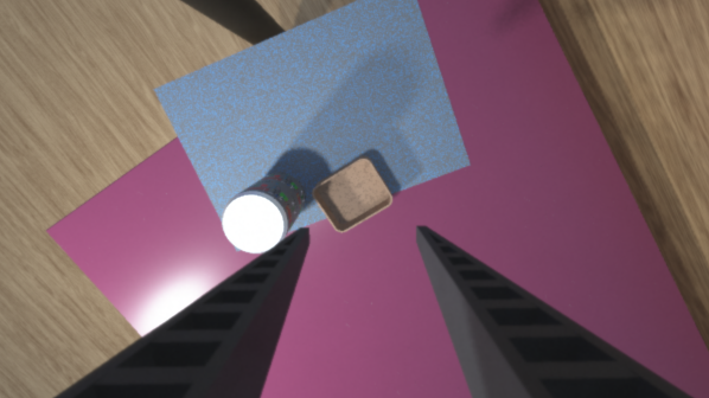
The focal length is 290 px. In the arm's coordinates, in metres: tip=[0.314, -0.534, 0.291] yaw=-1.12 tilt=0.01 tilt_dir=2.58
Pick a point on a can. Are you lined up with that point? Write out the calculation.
Can: pixel (263, 212)
Where the gripper would land: (363, 151)
Gap right in the picture ~ -0.111 m
Gap up in the picture ~ -0.052 m
Picture right, in the arm's axes = (cos(yaw), sin(yaw)) = (cos(-1.12), sin(-1.12)) = (0.436, -0.900)
Picture up, in the arm's axes = (-sin(yaw), cos(yaw)) = (0.900, 0.436)
Move = gap right * picture right + gap up * picture up = -0.111 * (0.436, -0.900) + (-0.052) * (0.900, 0.436) = (-0.095, 0.077) m
Target = tip + move = (0.314, -0.534) + (-0.095, 0.077) = (0.219, -0.457) m
Length of the move = sqrt((-0.095)**2 + 0.077**2) = 0.122 m
Lined up (within 0.02 m)? 0.122 >= 0.02, so no
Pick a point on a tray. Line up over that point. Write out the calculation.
Tray: pixel (352, 194)
Where the gripper would land: (363, 151)
Gap right in the picture ~ -0.018 m
Gap up in the picture ~ -0.064 m
Picture right, in the arm's axes = (cos(yaw), sin(yaw)) = (cos(-1.12), sin(-1.12)) = (0.436, -0.900)
Picture up, in the arm's axes = (-sin(yaw), cos(yaw)) = (0.900, 0.436)
Move = gap right * picture right + gap up * picture up = -0.018 * (0.436, -0.900) + (-0.064) * (0.900, 0.436) = (-0.065, -0.012) m
Target = tip + move = (0.314, -0.534) + (-0.065, -0.012) = (0.249, -0.546) m
Length of the move = sqrt((-0.065)**2 + (-0.012)**2) = 0.066 m
Lined up already (within 0.02 m)? 0.066 >= 0.02, so no
